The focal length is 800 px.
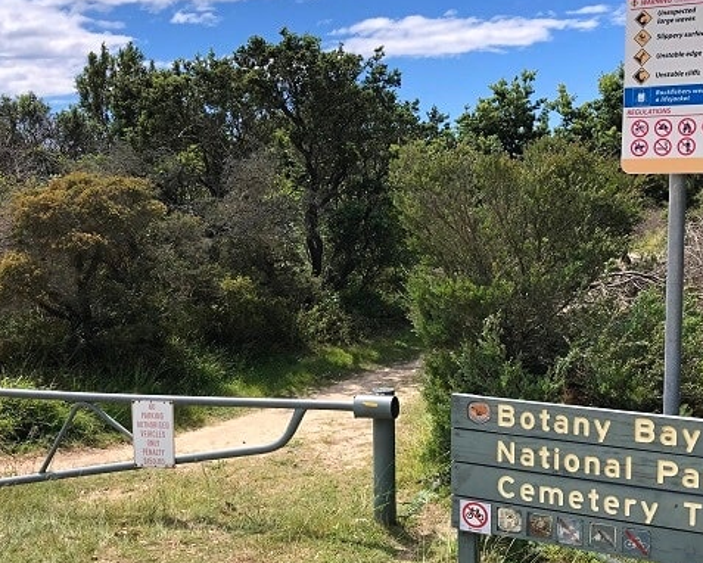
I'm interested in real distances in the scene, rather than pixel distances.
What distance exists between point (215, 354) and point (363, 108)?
624cm

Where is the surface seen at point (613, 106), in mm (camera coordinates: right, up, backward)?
(6261, 4160, -19051)

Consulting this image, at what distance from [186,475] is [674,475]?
4977 millimetres

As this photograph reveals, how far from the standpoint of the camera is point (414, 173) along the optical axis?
669 cm

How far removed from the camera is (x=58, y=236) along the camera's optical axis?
35.1 ft

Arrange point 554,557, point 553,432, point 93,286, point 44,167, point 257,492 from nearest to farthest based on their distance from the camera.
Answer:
point 553,432, point 554,557, point 257,492, point 93,286, point 44,167

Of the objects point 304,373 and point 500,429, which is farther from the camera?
point 304,373

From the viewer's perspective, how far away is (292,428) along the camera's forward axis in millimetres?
5217

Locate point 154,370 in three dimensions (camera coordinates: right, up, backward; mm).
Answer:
(-2820, -1284, -11601)

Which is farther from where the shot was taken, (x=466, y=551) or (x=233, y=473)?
(x=233, y=473)

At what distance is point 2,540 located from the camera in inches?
200

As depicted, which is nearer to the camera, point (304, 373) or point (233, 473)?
point (233, 473)

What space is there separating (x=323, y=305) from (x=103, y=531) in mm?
10798

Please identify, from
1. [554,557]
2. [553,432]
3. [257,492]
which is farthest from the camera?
[257,492]

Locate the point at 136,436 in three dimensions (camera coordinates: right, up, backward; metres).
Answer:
(-1.43, -1.04, -5.38)

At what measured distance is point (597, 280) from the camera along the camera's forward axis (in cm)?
664

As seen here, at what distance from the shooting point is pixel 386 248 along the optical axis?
17392 mm

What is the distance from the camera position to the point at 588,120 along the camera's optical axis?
19067 mm

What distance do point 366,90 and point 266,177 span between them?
120 inches

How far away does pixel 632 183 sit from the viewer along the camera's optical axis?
6677 mm

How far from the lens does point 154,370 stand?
11601 mm

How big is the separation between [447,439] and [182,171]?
10.6 metres

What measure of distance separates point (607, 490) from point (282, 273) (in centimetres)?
1232
